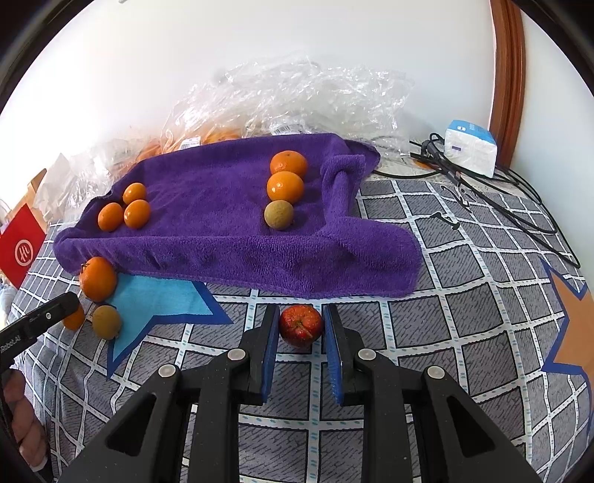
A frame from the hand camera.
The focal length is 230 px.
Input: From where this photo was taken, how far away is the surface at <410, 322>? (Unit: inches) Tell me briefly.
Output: About 4.9 inches from the camera.
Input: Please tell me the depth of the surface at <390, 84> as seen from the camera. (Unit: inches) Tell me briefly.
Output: Looks like 10.3 inches.
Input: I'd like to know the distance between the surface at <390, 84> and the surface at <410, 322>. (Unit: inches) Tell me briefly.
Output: About 13.3 inches, straight-line.
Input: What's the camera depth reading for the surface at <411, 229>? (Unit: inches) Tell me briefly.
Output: Roughly 7.2 inches.
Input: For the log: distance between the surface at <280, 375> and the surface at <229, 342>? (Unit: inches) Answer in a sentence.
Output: I'd say 1.5 inches.
